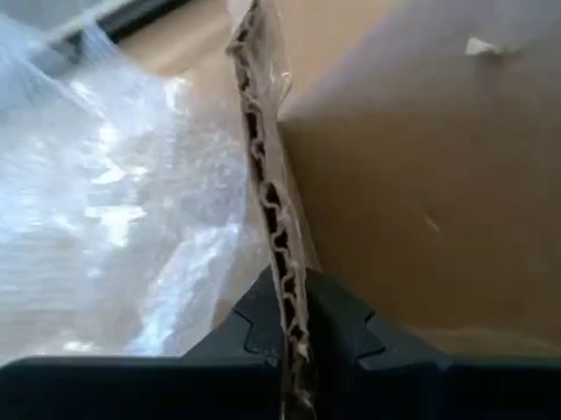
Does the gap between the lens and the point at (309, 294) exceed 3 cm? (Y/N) Y
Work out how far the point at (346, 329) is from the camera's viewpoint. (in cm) About 7 cm.
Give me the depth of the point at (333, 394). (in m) Its depth is about 0.07 m.
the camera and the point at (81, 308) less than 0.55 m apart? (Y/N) Y
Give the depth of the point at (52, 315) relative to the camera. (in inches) Roughly 9 in.
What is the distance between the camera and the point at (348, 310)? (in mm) It's about 74 mm away.
